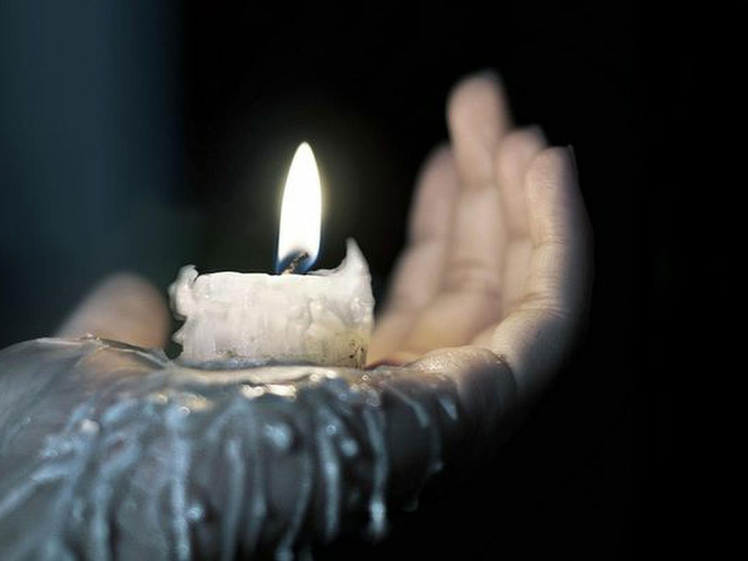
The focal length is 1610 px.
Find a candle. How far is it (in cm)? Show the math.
Location: (280, 297)
Edges: (185, 363), (356, 242)
Span in pixels = √((356 - 185)² + (363 - 242)²) = 209 px
Real span ≈ 4.0 cm
Distance from the camera = focal length × real span / span in pixels = 1610 × 4.0 / 209 = 30.8 cm
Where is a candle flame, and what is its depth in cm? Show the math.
Location: (301, 208)
Edges: (299, 267), (305, 142)
Span in pixels = √((305 - 299)² + (267 - 142)²) = 125 px
Real span ≈ 2.6 cm
Distance from the camera = focal length × real span / span in pixels = 1610 × 2.6 / 125 = 33.5 cm
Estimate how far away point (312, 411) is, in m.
0.289
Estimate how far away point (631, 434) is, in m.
0.348
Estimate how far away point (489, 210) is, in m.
0.347
